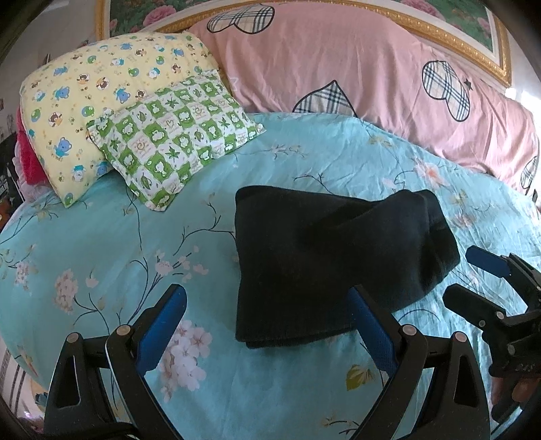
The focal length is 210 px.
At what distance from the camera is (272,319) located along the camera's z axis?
5.46 inches

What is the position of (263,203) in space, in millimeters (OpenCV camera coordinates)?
(-3, -23, 200)

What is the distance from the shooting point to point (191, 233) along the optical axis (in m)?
0.267

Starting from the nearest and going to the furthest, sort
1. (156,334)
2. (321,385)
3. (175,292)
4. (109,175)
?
1. (156,334)
2. (175,292)
3. (321,385)
4. (109,175)

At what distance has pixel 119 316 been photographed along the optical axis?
6.82 inches

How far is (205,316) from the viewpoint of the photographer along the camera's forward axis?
18.6 cm

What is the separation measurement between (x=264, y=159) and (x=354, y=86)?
0.317m

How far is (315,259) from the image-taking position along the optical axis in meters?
0.167

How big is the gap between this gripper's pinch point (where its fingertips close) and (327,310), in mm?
55

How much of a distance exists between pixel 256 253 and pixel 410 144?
21.53 inches

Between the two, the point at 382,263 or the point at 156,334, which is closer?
the point at 156,334

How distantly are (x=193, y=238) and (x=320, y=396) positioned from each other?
0.766 ft

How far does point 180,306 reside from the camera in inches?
4.11

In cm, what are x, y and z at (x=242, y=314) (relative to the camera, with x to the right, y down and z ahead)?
(-1.7, 6.5, 14.5)

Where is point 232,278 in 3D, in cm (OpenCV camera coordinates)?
(-3.7, 5.6, 22.1)

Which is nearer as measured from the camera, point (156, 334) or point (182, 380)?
point (156, 334)

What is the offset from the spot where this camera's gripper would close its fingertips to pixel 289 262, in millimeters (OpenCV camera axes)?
(19, -6, 34)

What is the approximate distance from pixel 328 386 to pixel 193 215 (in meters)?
0.274

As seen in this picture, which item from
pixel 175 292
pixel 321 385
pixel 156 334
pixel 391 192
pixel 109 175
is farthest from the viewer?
pixel 109 175

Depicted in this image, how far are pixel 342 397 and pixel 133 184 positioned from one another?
0.410m

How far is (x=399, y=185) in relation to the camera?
1.144ft

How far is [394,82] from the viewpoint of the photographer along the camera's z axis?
354 mm

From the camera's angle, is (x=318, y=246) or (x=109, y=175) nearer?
(x=318, y=246)

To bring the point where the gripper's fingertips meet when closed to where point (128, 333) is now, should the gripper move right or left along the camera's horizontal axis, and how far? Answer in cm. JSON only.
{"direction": "left", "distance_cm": 5.6}

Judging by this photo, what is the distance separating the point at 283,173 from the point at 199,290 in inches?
9.86

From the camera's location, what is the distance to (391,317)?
0.076 metres

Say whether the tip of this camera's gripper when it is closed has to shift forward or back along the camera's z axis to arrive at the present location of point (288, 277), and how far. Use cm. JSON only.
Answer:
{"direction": "forward", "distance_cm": 2.6}
